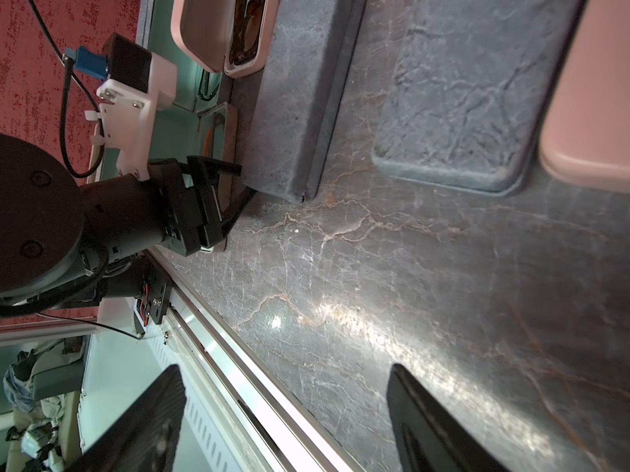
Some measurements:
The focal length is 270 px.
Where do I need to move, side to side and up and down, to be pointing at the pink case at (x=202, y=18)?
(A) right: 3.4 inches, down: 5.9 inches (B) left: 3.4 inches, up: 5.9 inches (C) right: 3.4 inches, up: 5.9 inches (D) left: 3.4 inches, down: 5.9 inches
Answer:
B
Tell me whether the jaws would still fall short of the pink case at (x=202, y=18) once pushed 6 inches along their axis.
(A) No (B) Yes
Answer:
B
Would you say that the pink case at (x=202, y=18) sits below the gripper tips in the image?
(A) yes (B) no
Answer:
B
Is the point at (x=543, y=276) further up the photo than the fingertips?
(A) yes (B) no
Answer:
A
